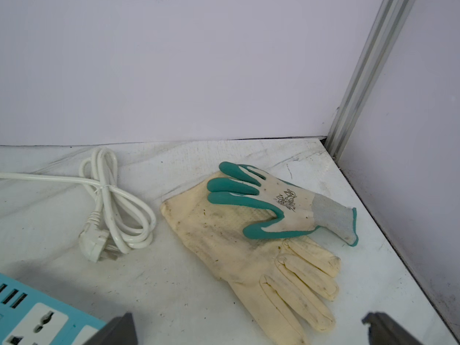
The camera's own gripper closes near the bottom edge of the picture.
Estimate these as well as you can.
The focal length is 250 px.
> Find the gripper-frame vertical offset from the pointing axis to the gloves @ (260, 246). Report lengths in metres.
0.120 down
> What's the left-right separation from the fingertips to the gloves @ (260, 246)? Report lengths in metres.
0.015 right
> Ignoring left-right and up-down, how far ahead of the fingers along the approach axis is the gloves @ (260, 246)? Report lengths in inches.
7.7
